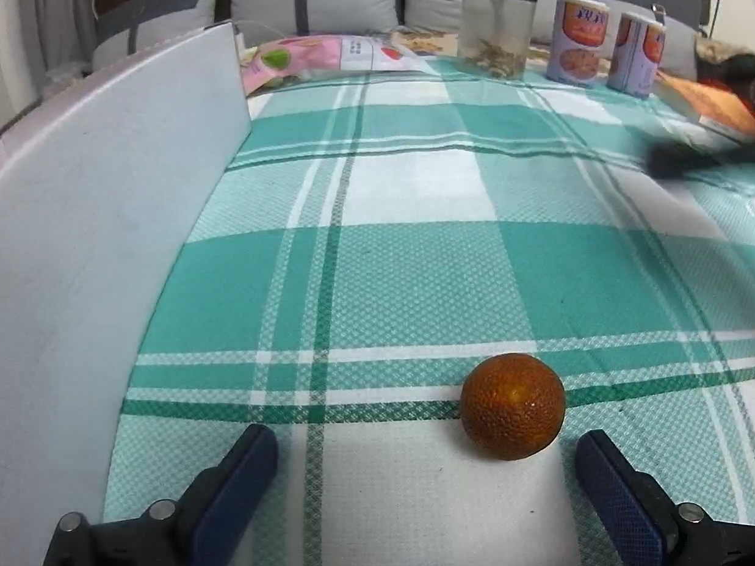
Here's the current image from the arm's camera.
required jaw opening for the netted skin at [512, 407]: 3.2 centimeters
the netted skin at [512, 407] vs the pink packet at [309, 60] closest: the netted skin
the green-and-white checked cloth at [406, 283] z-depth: 15.6 centimeters
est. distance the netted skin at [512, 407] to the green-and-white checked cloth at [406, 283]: 7.5 centimeters
